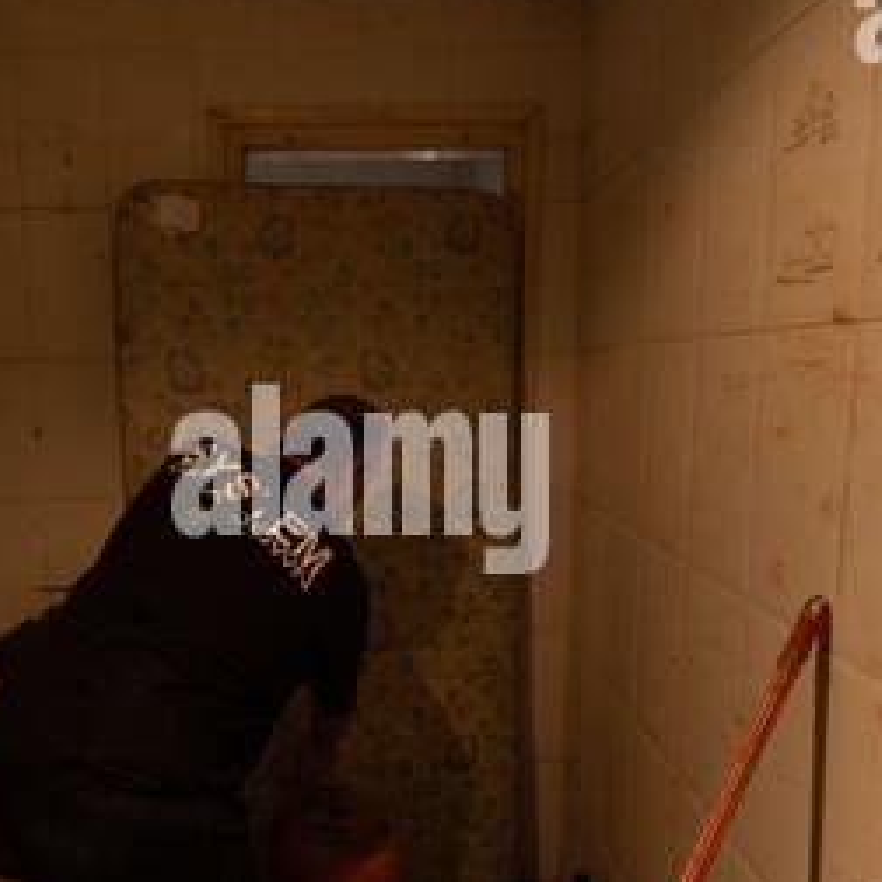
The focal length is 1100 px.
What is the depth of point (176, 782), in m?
2.162
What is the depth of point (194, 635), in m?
2.175
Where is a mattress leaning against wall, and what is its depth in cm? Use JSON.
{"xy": [390, 351], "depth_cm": 281.7}
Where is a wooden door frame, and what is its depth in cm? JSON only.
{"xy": [530, 232], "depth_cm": 289.5}
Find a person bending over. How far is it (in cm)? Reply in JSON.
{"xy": [169, 733], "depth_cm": 214.4}
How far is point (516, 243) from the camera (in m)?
2.845
